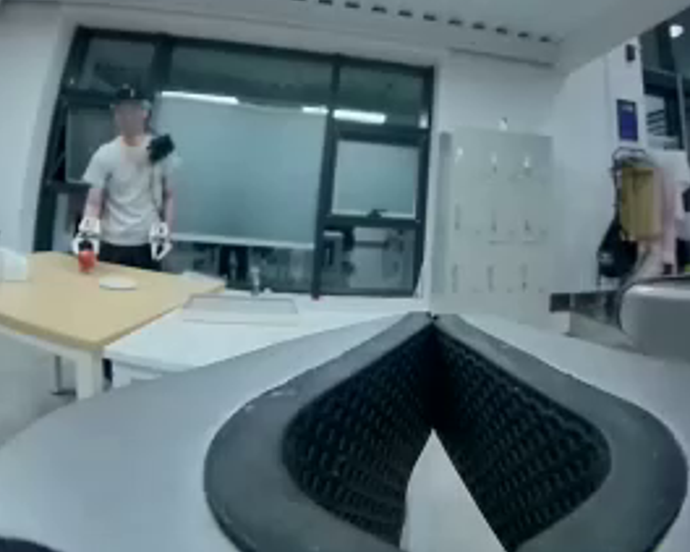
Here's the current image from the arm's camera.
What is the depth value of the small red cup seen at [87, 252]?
roughly 1.76 m
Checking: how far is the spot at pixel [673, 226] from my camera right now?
roughly 2.82 m
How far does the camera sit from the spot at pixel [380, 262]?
roughly 3.69 m
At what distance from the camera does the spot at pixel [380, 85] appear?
roughly 3.40 m
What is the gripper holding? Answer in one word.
Nothing
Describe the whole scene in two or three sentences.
A person in a white T-shirt and dark cap stands behind a wooden-topped table in a bright indoor room, with one hand at a small red object. Behind them are large dark-framed windows, with white lockers to the right and items hanging near the right edge. The dark textured jaws of a gripper fill the lower foreground.
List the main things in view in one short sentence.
A person, a wooden-topped table with a red object, a white table, large windows, white lockers, hanging clothes or bags, and a black gripper are in view.
